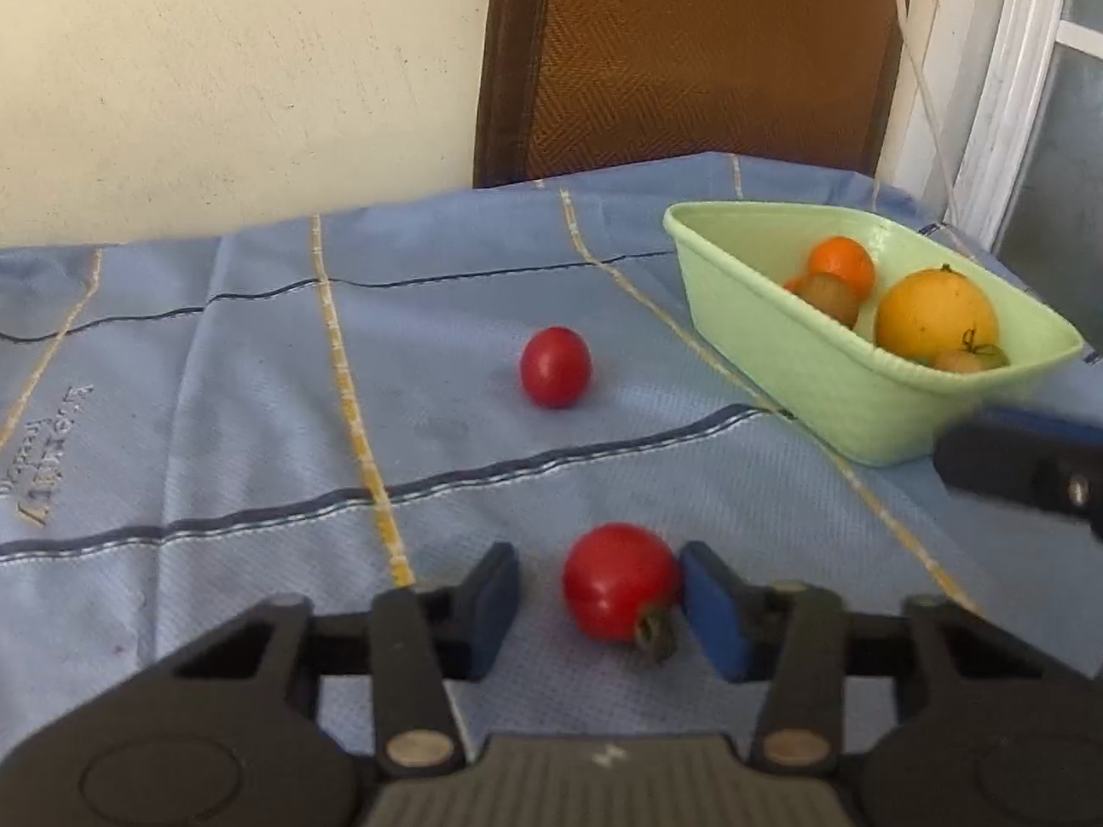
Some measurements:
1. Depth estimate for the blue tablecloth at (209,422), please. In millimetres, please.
The blue tablecloth at (209,422) sits about 200 mm away.
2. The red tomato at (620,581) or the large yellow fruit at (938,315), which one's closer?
The red tomato, I think.
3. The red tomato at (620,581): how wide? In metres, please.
0.030 m wide.
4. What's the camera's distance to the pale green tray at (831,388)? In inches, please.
Estimated at 8.6 in.
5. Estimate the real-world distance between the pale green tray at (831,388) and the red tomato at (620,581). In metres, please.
About 0.117 m.
